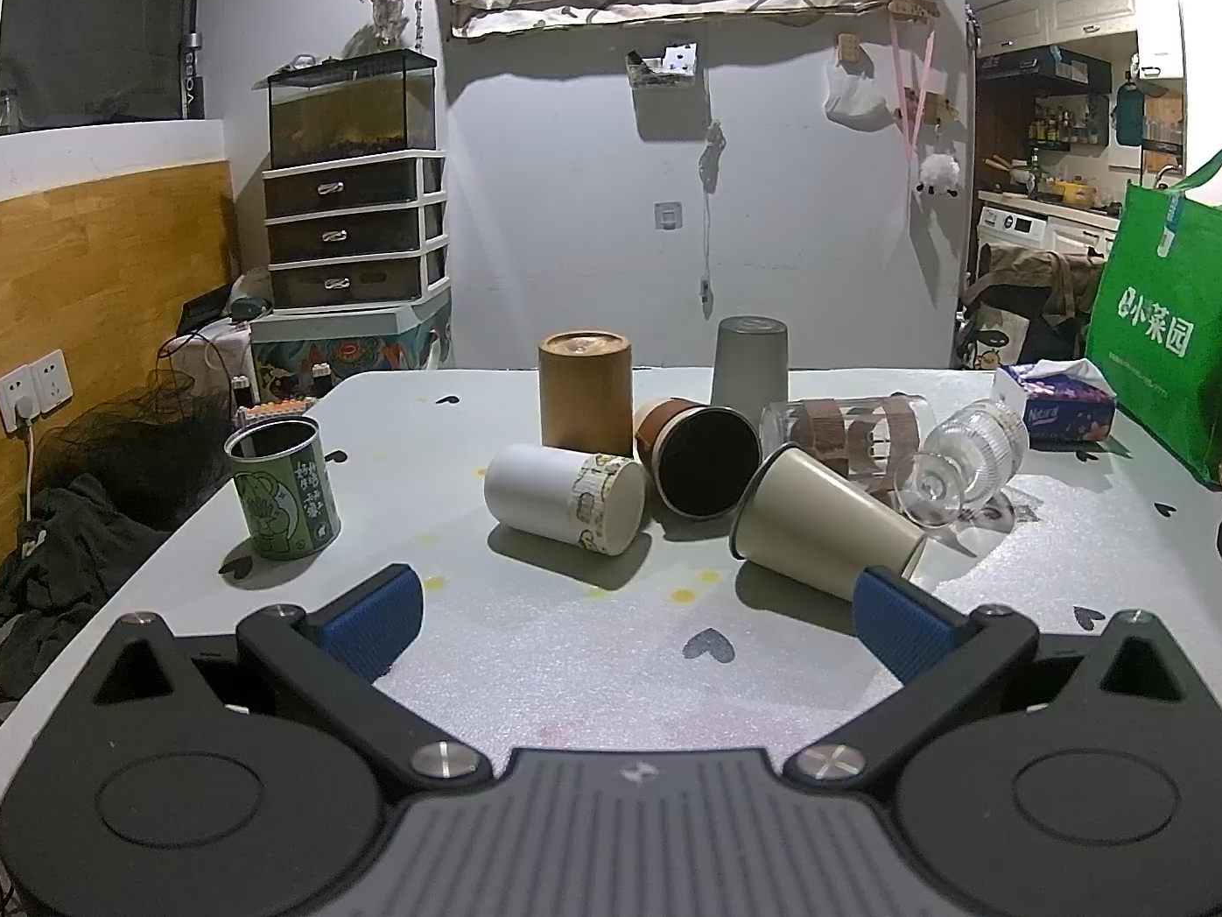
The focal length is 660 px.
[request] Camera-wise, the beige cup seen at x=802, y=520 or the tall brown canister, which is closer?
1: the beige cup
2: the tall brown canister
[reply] 1: the beige cup
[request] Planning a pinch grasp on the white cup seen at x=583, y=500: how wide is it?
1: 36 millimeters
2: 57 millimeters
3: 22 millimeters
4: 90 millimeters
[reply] 2: 57 millimeters
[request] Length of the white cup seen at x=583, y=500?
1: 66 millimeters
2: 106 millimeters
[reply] 2: 106 millimeters
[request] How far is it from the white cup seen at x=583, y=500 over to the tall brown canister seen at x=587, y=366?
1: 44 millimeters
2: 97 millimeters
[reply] 2: 97 millimeters
